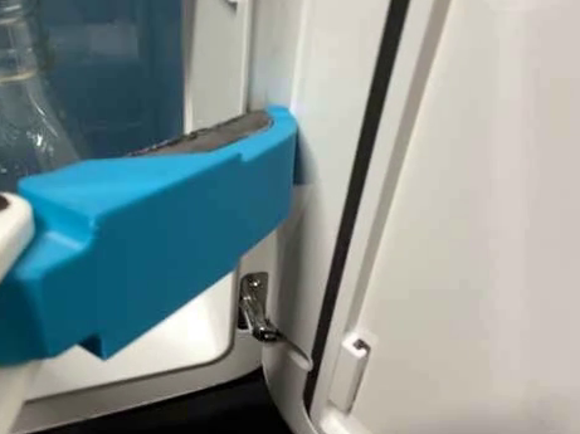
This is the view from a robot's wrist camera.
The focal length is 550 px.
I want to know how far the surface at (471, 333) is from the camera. In this image, the depth of the surface at (471, 333) is roughly 0.164 meters.
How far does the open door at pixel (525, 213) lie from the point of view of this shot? From where the picture was taken, the open door at pixel (525, 213) is about 0.136 meters away.
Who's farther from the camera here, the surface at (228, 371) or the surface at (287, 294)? Depth comparison of the surface at (228, 371) and the surface at (287, 294): the farther is the surface at (228, 371).
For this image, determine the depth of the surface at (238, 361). From the lens, the surface at (238, 361) is about 0.268 meters away.
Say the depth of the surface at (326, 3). The distance between the lens and the surface at (326, 3) is 0.155 meters.
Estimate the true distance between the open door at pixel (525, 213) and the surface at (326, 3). Going straight from the open door at pixel (525, 213) to the surface at (326, 3) covers 0.077 meters.
